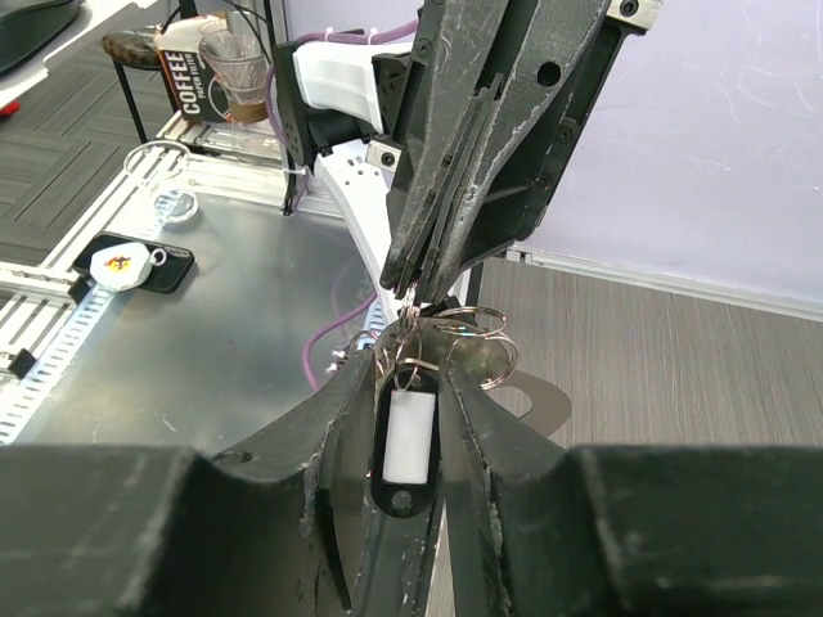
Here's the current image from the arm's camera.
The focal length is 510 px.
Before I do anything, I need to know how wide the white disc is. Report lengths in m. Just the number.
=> 0.076
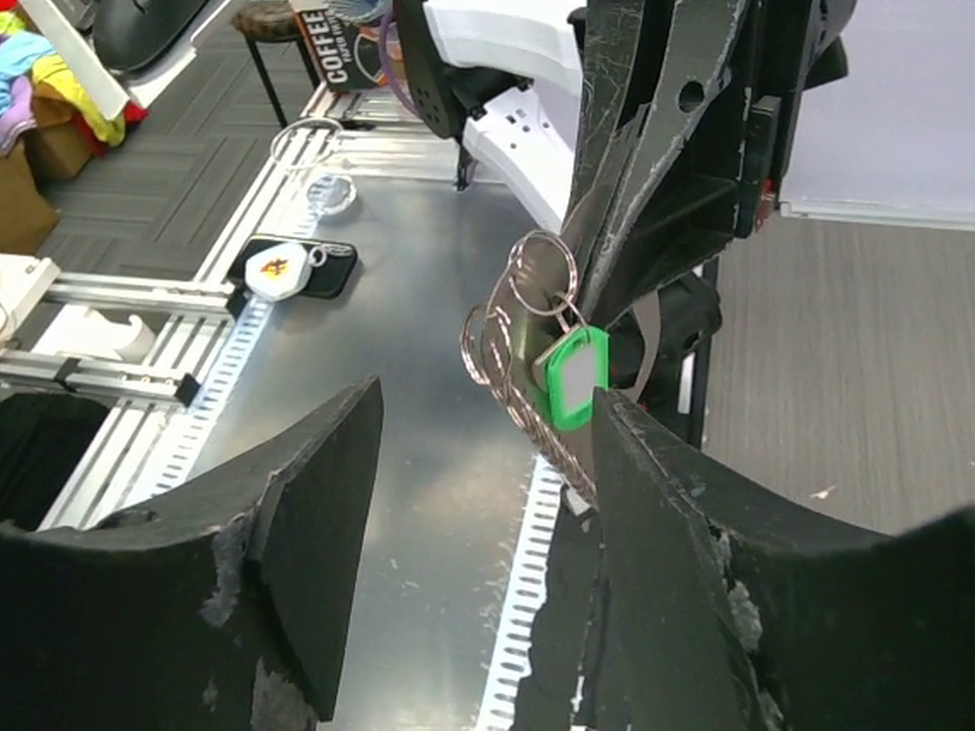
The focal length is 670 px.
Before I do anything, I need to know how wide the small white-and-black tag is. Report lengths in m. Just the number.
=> 0.078
